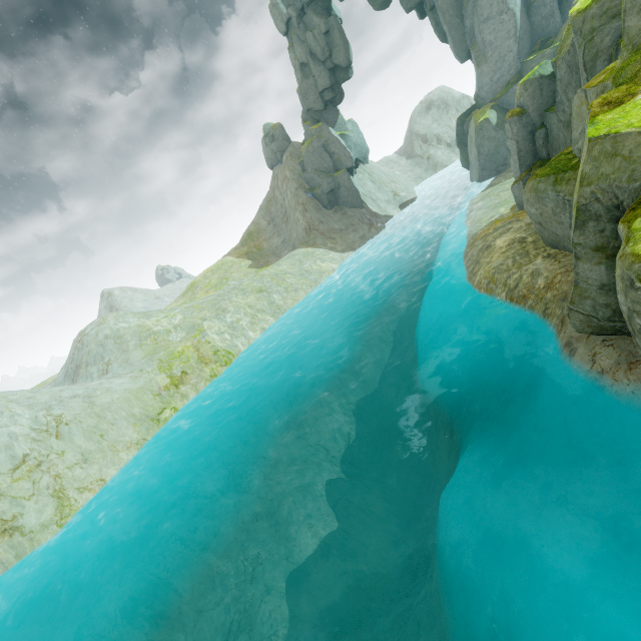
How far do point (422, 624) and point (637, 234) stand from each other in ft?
39.3

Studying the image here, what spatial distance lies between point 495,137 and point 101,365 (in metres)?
39.4

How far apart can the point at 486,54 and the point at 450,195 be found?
2821cm

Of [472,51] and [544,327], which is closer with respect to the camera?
[544,327]

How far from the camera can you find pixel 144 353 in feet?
85.9

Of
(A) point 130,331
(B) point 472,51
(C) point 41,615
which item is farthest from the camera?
(B) point 472,51

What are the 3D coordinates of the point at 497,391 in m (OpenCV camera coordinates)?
(6.43, 2.57, 11.66)

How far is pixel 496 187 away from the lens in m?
25.7

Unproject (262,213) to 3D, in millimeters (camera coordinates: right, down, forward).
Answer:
(-8664, -16048, 48219)

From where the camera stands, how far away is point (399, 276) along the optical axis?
3259 cm

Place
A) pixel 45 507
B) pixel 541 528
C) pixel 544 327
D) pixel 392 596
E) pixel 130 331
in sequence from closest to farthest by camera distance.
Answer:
pixel 541 528 → pixel 544 327 → pixel 392 596 → pixel 45 507 → pixel 130 331

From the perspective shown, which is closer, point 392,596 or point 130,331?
point 392,596

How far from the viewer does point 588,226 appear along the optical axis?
20.4ft

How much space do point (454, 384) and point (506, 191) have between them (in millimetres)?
16856

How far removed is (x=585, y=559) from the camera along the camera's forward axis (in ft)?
19.0

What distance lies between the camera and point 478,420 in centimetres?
1195

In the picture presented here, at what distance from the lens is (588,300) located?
6832mm

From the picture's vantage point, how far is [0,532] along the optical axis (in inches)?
611

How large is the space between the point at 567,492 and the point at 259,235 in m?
45.1

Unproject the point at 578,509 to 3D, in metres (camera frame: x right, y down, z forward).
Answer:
(5.27, 3.86, 6.55)

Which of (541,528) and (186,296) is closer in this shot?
(541,528)

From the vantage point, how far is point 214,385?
23.0 m

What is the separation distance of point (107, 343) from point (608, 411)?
31375mm
